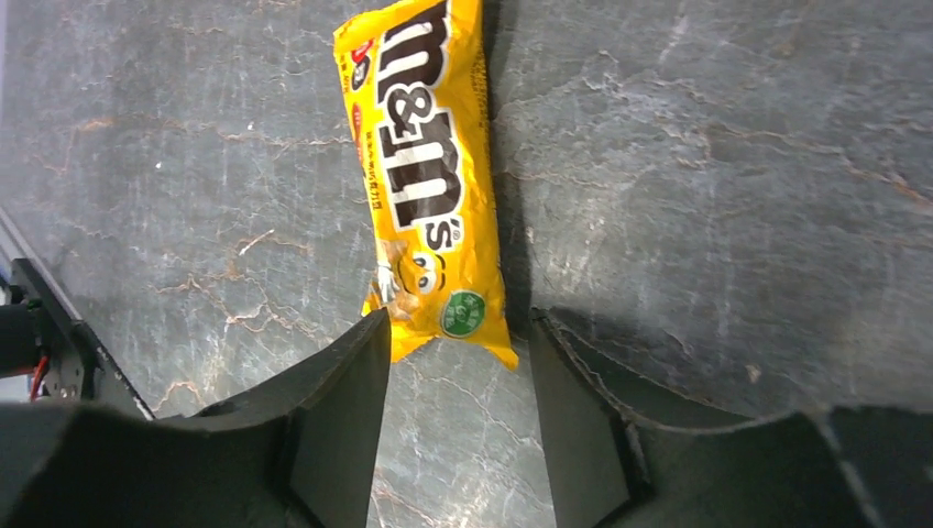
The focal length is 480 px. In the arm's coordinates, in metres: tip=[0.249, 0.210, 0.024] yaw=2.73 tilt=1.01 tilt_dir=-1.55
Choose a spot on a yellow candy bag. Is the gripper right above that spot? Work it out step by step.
Yellow candy bag: at (409, 57)
Where the gripper would land: (459, 319)
Gap right in the image ≈ -0.012 m
Gap up in the image ≈ 0.082 m
Image right, in the arm's axes = (cos(yaw), sin(yaw)) = (cos(2.73), sin(2.73)) = (-0.916, 0.400)
Image up, in the arm's axes = (-sin(yaw), cos(yaw)) = (-0.400, -0.916)
Move = gap right * image right + gap up * image up = -0.012 * (-0.916, 0.400) + 0.082 * (-0.400, -0.916) = (-0.022, -0.080) m
New position = tip + move = (0.249, 0.210) + (-0.022, -0.080) = (0.227, 0.130) m
Distance to move = sqrt((-0.022)^2 + (-0.080)^2) = 0.083 m
Lined up (within 0.02 m)? 0.083 >= 0.02, so no
